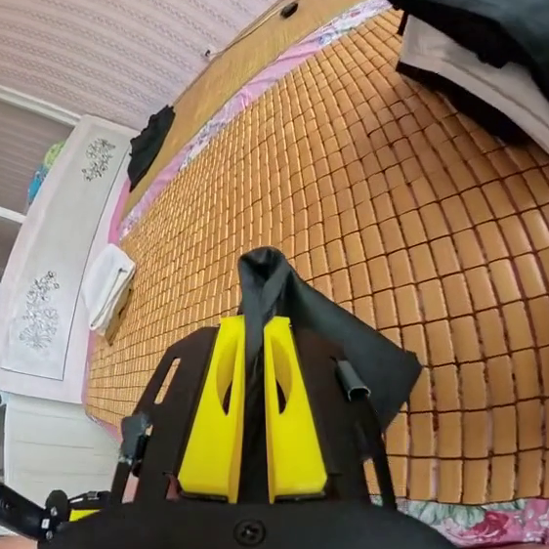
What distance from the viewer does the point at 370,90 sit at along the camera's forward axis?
0.38m

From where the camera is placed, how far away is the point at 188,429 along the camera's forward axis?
0.06m

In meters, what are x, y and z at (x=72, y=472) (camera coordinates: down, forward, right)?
(0.990, 0.932, -1.048)

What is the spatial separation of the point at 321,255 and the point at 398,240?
93 millimetres

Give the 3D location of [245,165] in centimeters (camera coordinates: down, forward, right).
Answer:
(-22.7, 55.4, -5.7)

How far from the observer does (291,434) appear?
0.212 feet

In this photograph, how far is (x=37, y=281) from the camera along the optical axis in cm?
104.8

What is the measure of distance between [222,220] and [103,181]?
1.37 metres

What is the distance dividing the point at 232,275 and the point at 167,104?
5.584 feet

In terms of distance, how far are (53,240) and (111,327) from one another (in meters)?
0.78

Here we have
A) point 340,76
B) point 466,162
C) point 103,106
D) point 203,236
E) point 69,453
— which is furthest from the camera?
point 103,106

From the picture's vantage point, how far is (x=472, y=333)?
0.19m

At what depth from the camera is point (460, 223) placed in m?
0.23

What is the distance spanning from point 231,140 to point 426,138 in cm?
50.3

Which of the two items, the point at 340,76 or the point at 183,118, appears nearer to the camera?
the point at 340,76

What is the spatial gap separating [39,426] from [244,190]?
1455 mm

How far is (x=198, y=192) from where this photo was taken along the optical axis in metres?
0.69

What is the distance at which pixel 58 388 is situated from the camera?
37.92 inches

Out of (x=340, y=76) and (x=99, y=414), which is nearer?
(x=340, y=76)

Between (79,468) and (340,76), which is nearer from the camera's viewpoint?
(340,76)

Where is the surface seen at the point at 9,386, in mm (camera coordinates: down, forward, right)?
(455, 804, -1199)

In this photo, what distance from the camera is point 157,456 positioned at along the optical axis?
0.05m

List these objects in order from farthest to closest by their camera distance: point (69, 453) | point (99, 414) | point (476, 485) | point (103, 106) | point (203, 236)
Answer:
1. point (103, 106)
2. point (69, 453)
3. point (99, 414)
4. point (203, 236)
5. point (476, 485)
